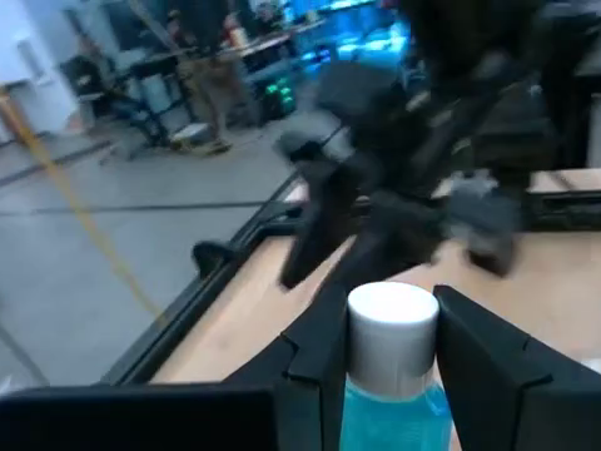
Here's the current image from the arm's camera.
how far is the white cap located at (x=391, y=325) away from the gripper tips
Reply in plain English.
Right now, the white cap located at (x=391, y=325) is 20 millimeters from the gripper tips.
